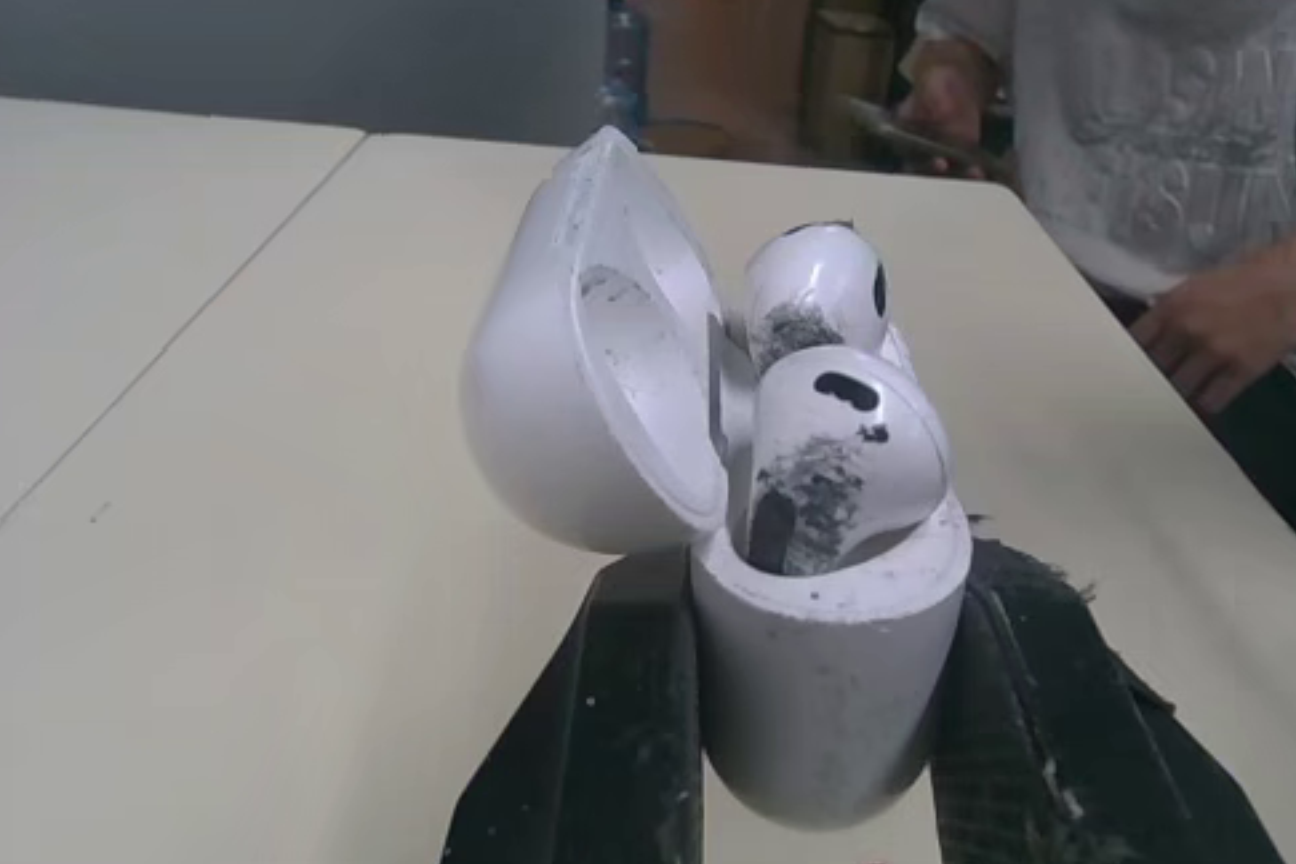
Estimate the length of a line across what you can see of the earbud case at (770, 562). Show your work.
Real span ≈ 4.6 cm
Edge pixels: (503, 272), (927, 733)
Apparent span = √((927 - 503)² + (733 - 272)²) = 626 px
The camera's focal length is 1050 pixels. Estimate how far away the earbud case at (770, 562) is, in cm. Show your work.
Depth = focal length × real span / apparent span = 1050 × 4.6 / 626 = 7.7 cm
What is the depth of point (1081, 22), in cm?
96.0
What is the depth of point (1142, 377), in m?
0.438
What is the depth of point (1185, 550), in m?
0.327
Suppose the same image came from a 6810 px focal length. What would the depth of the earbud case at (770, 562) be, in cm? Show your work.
Depth = focal length × real span / apparent span = 6810 × 4.6 / 626 = 50.0 cm
